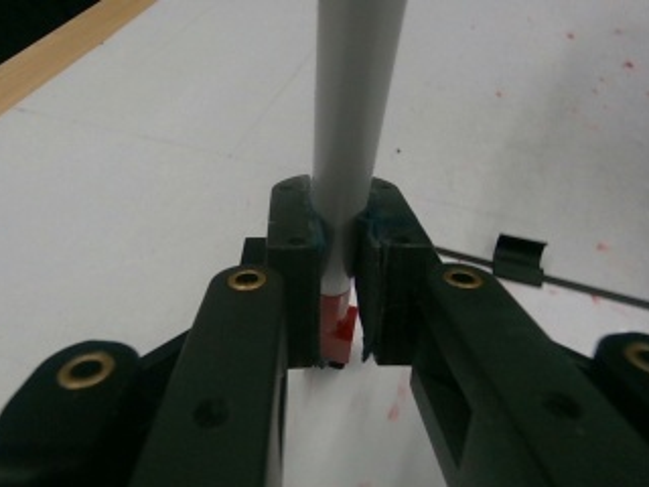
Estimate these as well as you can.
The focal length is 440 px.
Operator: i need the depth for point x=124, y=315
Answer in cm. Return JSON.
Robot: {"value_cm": 15.8}
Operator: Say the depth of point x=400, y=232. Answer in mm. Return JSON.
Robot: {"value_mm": 86}
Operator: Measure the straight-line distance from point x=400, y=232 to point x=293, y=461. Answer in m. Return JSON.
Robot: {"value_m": 0.075}
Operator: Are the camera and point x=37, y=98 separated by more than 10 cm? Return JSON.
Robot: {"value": true}
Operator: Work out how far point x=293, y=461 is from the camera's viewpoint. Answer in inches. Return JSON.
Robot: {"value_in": 4.7}
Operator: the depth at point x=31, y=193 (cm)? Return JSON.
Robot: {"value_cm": 20.4}
